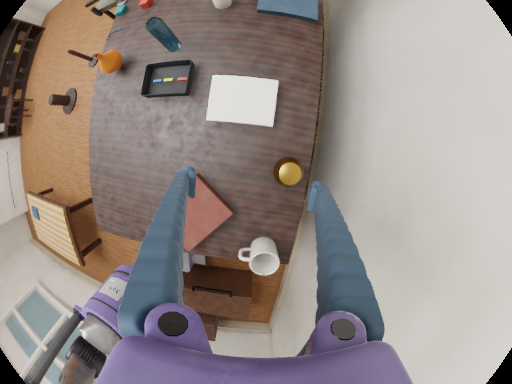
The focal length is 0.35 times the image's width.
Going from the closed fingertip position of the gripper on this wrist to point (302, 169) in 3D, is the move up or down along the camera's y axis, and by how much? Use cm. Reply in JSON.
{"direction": "up", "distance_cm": 5.6}

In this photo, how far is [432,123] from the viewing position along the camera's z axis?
0.286 meters

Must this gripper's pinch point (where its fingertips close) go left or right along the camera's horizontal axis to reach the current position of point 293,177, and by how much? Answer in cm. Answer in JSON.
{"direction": "right", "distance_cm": 11.0}

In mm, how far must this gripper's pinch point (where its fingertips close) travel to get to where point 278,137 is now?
259

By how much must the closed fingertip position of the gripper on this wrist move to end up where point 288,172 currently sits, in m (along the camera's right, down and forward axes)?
(0.095, -0.044, 0.186)

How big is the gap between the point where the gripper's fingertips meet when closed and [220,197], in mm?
255

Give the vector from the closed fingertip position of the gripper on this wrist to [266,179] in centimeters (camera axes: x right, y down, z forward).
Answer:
(3.7, -2.8, 23.4)

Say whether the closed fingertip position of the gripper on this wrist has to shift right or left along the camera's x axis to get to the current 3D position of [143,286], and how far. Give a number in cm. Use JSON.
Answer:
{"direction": "left", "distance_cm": 3.8}

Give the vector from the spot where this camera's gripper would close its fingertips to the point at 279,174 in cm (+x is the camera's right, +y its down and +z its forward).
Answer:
(7.1, -3.9, 19.4)

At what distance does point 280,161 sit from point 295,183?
0.248ft

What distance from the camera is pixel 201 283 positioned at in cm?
130.2

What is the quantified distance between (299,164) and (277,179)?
3.02 inches

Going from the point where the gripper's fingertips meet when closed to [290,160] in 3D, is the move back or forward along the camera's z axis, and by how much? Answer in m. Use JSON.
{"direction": "forward", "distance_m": 0.193}

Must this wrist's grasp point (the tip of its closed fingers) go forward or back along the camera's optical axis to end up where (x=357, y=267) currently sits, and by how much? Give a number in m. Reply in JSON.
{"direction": "back", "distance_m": 0.222}

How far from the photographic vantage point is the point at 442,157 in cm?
26.4

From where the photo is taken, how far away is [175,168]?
1.721 ft

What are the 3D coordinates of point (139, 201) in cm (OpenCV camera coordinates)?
(-41.7, 3.4, 55.4)

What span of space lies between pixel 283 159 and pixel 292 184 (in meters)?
0.076

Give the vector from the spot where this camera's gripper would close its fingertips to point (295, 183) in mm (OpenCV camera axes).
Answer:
(118, -15, 202)

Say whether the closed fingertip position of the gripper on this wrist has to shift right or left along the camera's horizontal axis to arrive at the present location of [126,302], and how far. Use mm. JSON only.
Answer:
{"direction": "left", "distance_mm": 40}
